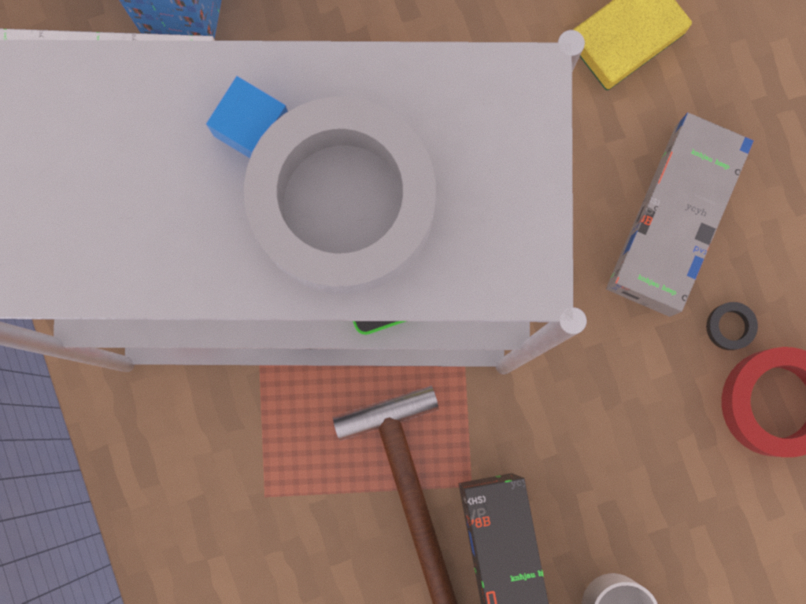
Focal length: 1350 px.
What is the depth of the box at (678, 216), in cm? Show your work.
Actual size: about 20.2 cm
Edge pixels: (641, 304), (718, 125)
Size in the image = sqrt((718 - 641)^2 + (304 - 125)^2) = 195 px
Depth = focal length * actual size / size in the image = 1350 * 20.2 / 195 = 139.8 cm
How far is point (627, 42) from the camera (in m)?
1.437
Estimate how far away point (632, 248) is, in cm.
139.0
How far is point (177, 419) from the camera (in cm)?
143.8
